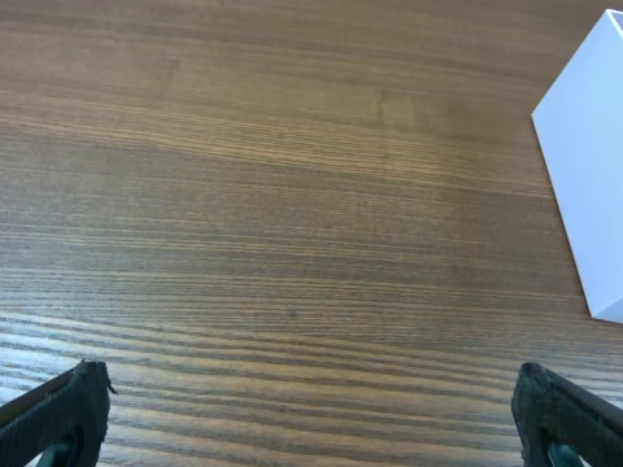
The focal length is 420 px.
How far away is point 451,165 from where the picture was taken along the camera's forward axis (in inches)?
11.90

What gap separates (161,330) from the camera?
202mm

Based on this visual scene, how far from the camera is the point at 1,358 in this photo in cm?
18.4

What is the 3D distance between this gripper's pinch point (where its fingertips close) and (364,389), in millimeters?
115

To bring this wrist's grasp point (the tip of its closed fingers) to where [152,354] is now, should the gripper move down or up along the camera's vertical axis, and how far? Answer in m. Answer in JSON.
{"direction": "down", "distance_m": 0.022}

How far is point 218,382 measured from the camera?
192mm

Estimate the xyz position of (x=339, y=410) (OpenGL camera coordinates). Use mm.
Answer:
(13, -81, -192)

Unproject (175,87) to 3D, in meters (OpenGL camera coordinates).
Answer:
(-0.099, 0.106, -0.306)

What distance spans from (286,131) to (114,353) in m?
0.179

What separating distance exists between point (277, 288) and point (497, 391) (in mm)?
123

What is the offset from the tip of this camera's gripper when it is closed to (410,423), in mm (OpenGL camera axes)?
(46, -54, -98)

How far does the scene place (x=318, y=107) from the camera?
0.317m

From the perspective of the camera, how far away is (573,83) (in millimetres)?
294

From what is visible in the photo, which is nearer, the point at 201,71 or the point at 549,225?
the point at 549,225

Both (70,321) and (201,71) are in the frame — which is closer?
(70,321)

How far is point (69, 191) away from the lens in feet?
0.790

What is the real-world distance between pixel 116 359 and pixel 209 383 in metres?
0.044

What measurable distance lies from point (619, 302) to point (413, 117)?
18.6cm

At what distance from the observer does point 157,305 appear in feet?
0.684

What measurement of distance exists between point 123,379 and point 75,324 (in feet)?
0.120

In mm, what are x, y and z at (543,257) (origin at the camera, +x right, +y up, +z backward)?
(147, -15, -264)

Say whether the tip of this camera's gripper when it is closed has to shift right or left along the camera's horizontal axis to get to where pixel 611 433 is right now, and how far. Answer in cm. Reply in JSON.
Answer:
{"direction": "right", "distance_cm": 4.7}

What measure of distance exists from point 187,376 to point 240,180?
122 mm

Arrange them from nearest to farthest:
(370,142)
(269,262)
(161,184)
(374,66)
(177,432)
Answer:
1. (177,432)
2. (269,262)
3. (161,184)
4. (370,142)
5. (374,66)

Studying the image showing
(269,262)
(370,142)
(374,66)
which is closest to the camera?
(269,262)

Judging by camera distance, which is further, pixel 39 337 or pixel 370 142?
pixel 370 142

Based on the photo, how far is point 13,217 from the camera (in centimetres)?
22.5
